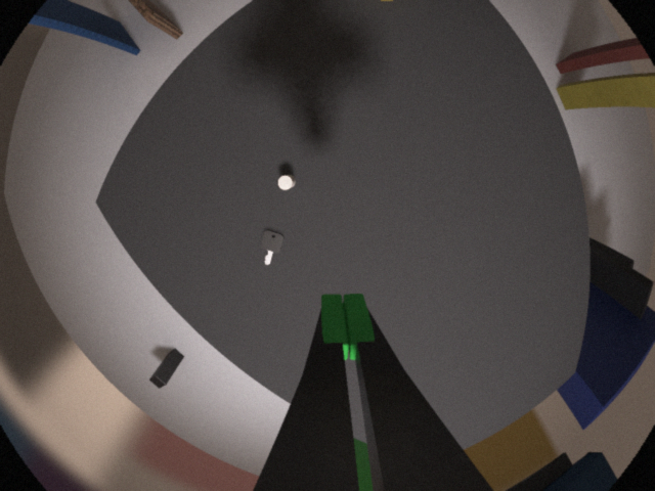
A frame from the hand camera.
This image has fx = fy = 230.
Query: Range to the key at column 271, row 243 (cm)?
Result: 26.0 centimeters
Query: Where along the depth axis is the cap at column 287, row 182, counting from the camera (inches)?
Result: 8.6 inches
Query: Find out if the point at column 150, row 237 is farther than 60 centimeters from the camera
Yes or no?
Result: No
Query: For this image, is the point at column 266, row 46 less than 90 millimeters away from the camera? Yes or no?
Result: No
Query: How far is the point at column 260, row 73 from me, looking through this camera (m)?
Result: 0.196 meters
